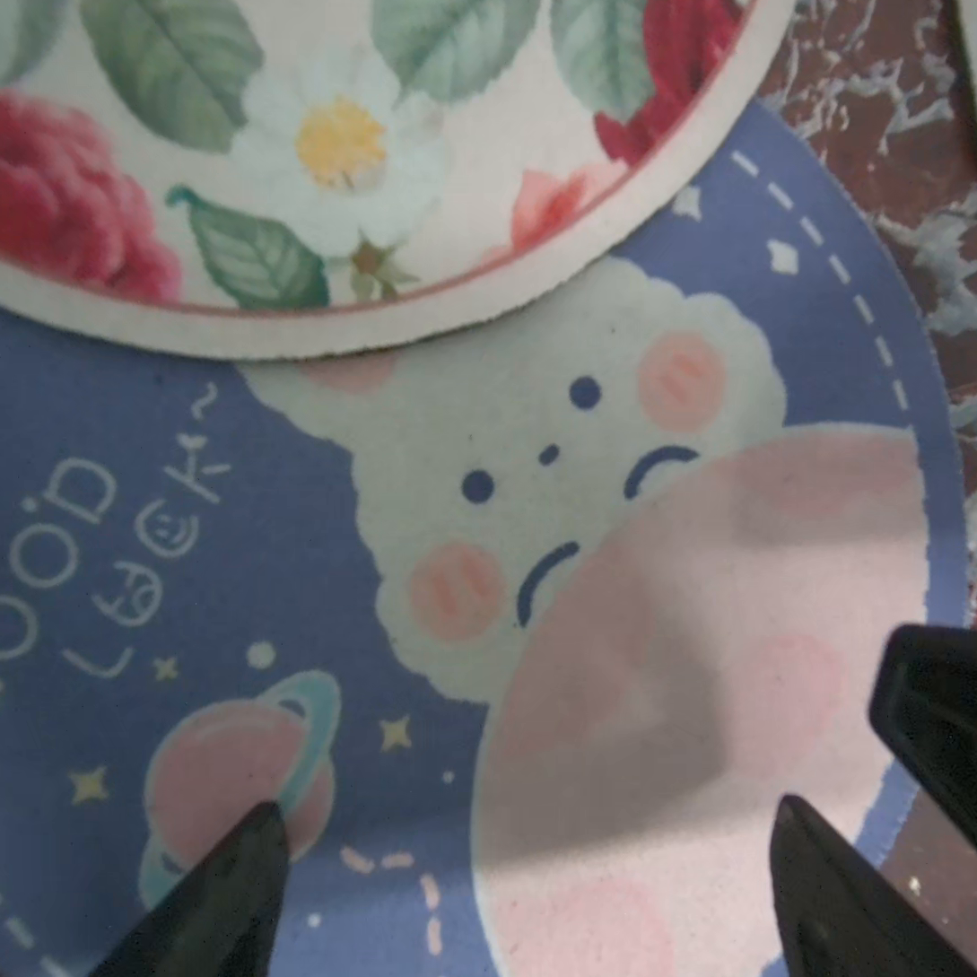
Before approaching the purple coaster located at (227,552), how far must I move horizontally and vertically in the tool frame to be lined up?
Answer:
Left: 46 mm; up: 37 mm
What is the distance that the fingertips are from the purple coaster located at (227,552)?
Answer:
About 61 mm
